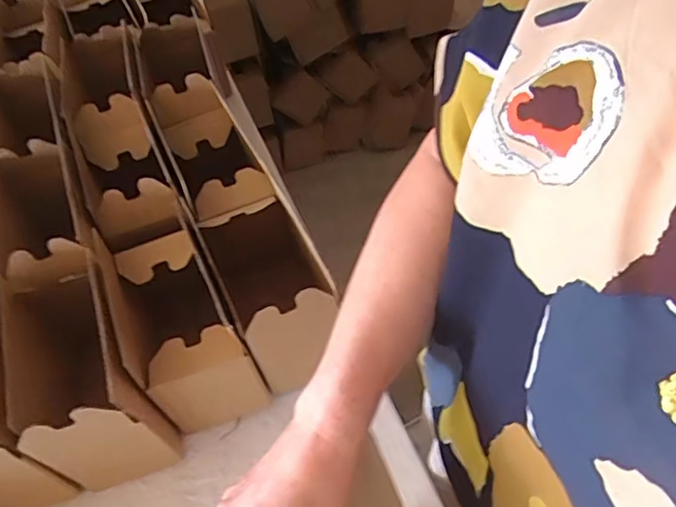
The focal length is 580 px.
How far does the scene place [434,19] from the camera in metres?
1.589

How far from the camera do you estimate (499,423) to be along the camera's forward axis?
354 millimetres

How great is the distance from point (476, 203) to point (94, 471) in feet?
1.684

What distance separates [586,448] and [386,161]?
5.036 ft

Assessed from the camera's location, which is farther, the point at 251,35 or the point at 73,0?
the point at 251,35

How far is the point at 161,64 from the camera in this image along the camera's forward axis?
960mm

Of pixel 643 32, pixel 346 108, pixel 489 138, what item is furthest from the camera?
pixel 346 108

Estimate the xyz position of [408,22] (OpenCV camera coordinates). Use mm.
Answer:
(188, -621, 1561)

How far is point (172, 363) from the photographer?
23.37 inches

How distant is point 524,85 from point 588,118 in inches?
1.74

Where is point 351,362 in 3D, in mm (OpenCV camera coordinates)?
(8, 70, 371)

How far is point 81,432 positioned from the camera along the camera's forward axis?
53.3 centimetres

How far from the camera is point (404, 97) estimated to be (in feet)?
5.667

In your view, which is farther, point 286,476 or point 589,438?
point 286,476

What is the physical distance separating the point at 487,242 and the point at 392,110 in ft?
4.884

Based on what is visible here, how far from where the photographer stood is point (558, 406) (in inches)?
10.97

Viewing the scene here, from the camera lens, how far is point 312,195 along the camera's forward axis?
5.700 feet

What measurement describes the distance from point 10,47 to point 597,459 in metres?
1.155

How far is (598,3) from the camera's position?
0.713 ft

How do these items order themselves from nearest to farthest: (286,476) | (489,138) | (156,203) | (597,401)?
(597,401), (489,138), (286,476), (156,203)

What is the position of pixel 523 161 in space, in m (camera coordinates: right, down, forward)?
(0.088, -0.043, 0.276)

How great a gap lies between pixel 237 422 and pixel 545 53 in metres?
0.564
